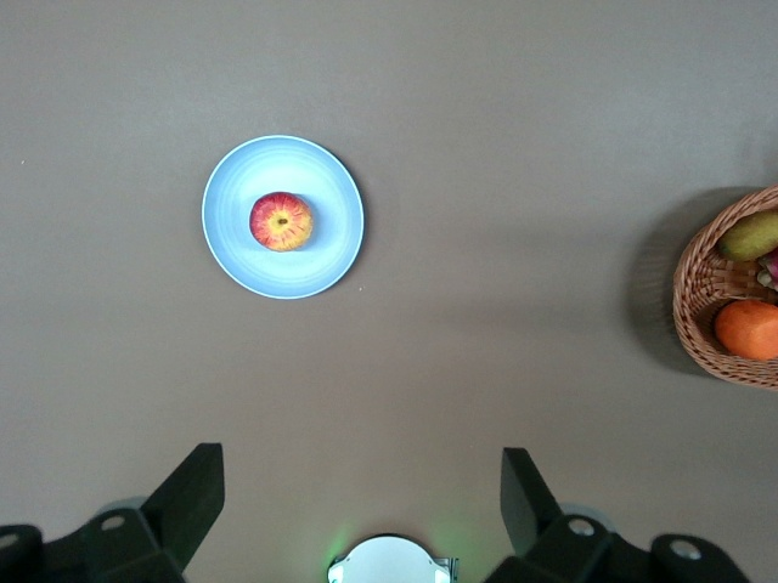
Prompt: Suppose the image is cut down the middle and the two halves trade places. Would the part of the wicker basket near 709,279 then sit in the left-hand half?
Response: yes

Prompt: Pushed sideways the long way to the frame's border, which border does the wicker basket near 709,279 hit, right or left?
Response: left

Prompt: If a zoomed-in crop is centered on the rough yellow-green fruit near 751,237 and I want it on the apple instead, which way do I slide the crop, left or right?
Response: left

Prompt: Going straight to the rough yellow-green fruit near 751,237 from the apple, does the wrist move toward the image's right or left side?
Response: right

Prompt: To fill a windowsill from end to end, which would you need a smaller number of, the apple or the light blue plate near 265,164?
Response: the light blue plate

